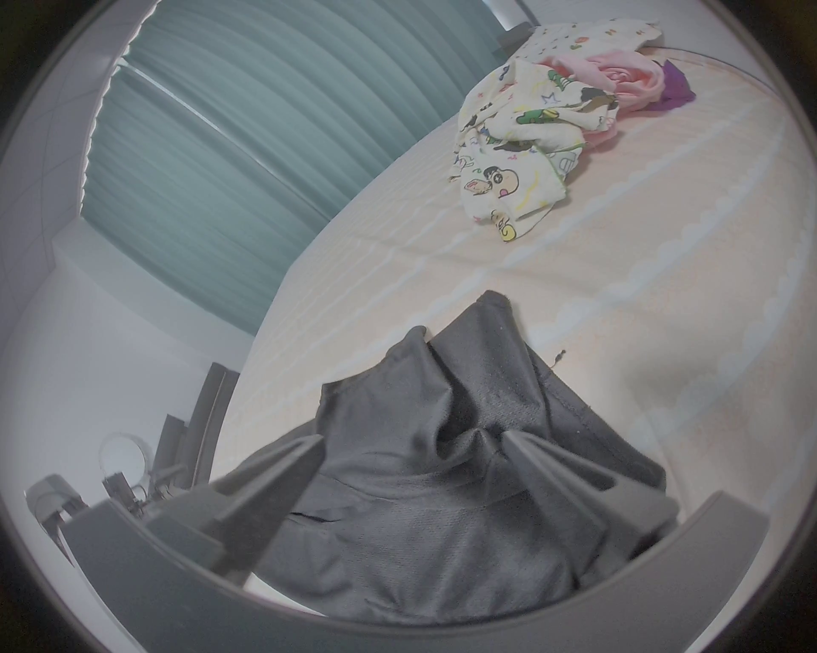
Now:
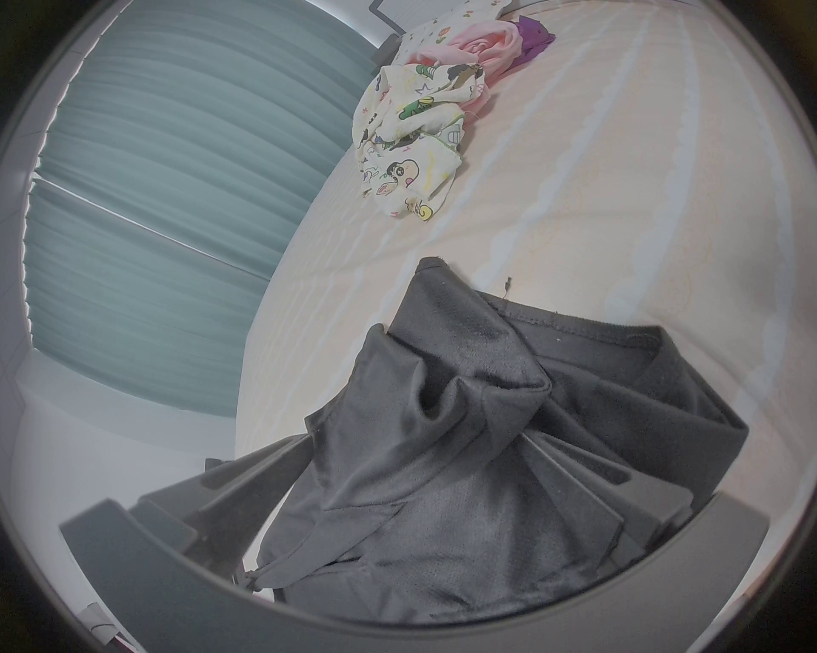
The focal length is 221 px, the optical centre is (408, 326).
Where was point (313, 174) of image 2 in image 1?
[405, 134]
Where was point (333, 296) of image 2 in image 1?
[386, 272]
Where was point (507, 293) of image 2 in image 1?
[555, 365]
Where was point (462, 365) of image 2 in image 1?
[484, 409]
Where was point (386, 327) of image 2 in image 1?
[428, 335]
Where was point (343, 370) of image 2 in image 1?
[372, 351]
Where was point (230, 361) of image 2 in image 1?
[267, 283]
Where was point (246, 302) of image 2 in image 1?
[300, 234]
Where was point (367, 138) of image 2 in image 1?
[473, 124]
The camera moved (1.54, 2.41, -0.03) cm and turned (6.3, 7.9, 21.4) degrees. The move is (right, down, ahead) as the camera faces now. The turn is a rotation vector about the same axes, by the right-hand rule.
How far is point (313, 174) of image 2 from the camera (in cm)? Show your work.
Match in image 1: (405, 134)
Lens distortion: too large to triangulate
Estimated depth ≈ 117.3 cm
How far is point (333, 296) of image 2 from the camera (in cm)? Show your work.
Match in image 1: (386, 272)
Lens distortion: small
With the camera's turn undone = (386, 272) rotated by (-6.3, -7.9, -21.4) degrees = (342, 313)
Disparity in y = 313 - 296 = 17 px
Pixels from centre = 313 - 326 = -13 px
Depth = (focal length * move down - pixels from centre * move ahead) / disparity = (221 * 2.41 - (-13) * (-0.03)) / 17 = (532.61 - 0.39) / 17 = 532.22 / 17 = 31.3 cm
